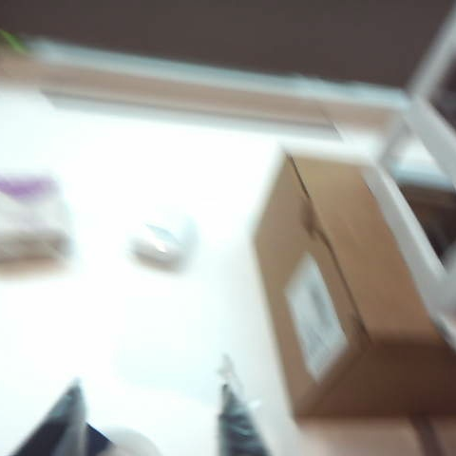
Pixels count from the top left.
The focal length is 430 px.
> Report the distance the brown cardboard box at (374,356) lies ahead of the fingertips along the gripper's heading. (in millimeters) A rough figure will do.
Close to 88 mm.
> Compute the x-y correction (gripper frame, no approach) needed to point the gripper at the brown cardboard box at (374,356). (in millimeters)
You'd move 95 mm to the right and 74 mm down.
